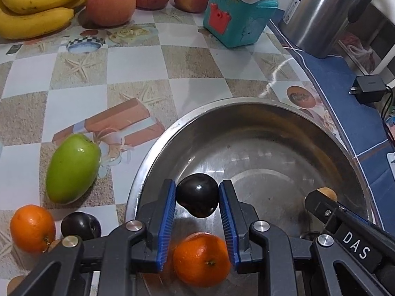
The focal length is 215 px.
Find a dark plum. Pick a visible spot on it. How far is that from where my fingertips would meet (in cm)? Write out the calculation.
Where the fingertips would meet: at (194, 184), depth ≈ 13.1 cm
Dark plum: at (197, 195), depth ≈ 11.5 cm
Ahead = object depth - fingertip depth = 11.5 - 13.1 = -1.6 cm
Right of the fingertips ≈ 0.2 cm
Down from the fingertips ≈ 0.2 cm
Straight-line distance = √(ahead² + right² + down²) = √((-1.6)² + 0.2² + 0.2²) = 1.6 cm
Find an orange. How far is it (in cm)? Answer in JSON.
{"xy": [202, 260], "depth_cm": 11.5}
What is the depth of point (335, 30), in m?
0.316
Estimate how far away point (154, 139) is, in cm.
18.9
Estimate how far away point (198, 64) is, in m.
0.253
